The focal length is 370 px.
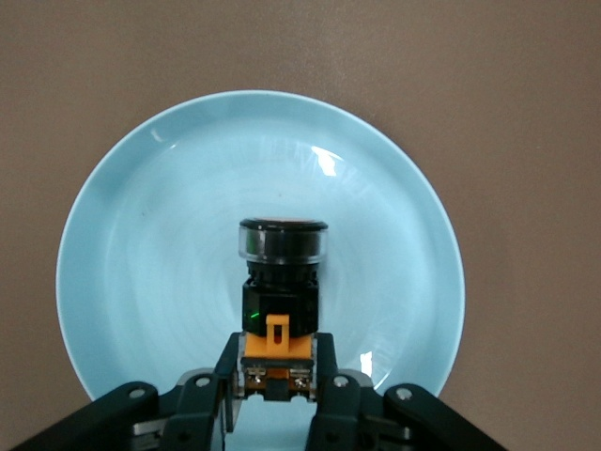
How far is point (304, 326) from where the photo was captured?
0.430ft

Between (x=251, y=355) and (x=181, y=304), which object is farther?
(x=181, y=304)

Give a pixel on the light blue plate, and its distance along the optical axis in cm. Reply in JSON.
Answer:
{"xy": [141, 263], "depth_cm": 18.0}

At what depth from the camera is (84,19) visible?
0.571 feet

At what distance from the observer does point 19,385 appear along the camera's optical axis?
19.6 centimetres

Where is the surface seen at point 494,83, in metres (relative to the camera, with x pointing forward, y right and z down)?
(0.168, 0.089, -0.068)

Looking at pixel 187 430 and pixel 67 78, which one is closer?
pixel 187 430

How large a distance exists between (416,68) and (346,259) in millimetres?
96

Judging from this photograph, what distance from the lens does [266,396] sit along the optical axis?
0.425 ft

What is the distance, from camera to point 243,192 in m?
0.17

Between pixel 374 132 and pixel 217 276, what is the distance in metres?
0.10

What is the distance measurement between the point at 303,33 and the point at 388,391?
0.511ft

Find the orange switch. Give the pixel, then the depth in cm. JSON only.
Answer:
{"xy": [282, 282], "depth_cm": 13.0}

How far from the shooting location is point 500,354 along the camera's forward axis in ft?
0.59

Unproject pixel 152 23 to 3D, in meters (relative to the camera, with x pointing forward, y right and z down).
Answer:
(0.173, -0.072, -0.099)

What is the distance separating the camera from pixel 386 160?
16.1 centimetres

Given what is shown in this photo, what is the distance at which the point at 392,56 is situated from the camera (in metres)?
0.17

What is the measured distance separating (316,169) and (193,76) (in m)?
0.07

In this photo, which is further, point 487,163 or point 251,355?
point 487,163
